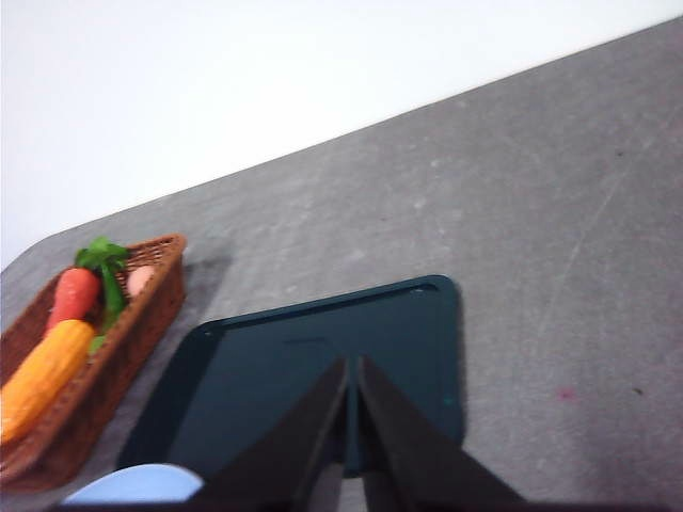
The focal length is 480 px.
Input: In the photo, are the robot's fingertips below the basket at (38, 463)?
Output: No
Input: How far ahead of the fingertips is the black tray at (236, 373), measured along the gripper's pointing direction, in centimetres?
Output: 23.7 centimetres
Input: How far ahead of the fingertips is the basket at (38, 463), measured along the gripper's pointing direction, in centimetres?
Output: 16.8 centimetres
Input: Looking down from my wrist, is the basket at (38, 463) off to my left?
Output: Yes
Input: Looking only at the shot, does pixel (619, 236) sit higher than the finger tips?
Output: Yes
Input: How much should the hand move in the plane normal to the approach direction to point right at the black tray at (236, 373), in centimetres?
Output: Left: 9.6 centimetres; down: 16.8 centimetres
